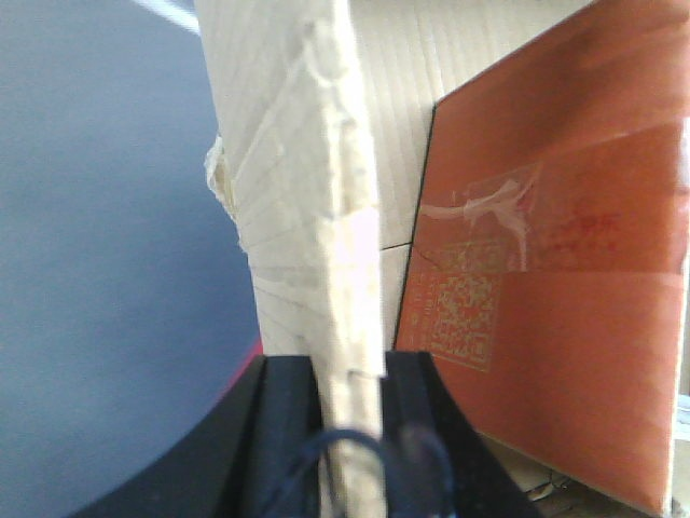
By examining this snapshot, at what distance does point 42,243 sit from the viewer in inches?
20.97

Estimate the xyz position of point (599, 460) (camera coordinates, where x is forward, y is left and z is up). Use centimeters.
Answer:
(16.3, -8.1, -6.9)

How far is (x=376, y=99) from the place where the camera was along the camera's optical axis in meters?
0.281

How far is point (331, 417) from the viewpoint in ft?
0.285

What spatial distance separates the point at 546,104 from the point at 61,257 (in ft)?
1.580

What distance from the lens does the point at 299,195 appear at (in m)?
0.099

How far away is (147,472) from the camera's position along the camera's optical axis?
0.241 feet

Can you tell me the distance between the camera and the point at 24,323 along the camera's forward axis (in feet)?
1.603

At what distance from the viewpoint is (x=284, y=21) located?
0.094m

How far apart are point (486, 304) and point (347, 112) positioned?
0.166 metres

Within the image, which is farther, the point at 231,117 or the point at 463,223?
the point at 463,223

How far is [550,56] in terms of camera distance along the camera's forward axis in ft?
0.710

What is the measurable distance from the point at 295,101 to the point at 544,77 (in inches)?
6.33

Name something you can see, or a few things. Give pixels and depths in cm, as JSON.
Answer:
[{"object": "orange-red box", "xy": [539, 239], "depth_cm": 20.6}, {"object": "tan corrugated cardboard carton", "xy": [314, 162], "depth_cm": 9.0}]

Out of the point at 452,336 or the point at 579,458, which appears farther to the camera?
the point at 452,336

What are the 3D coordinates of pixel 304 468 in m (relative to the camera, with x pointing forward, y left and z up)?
(0.076, 0.004, -0.033)

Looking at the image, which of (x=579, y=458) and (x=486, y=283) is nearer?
(x=579, y=458)

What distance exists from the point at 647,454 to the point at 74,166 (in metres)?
0.591
